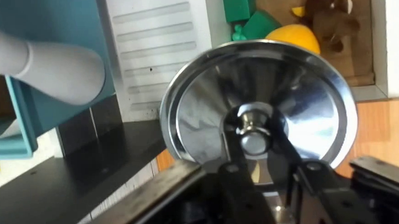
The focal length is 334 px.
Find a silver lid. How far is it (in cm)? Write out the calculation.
Location: (258, 82)
Endpoints: (161, 99), (355, 105)
Span in the image = sqrt((355 - 161)^2 + (105 - 99)^2) = 194 px
Physical span: about 9.5 cm
Depth = focal length * physical span / span in the image = 334 * 9.5 / 194 = 16.4 cm
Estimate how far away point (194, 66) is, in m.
0.164
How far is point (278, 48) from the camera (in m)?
0.156
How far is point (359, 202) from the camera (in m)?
0.098
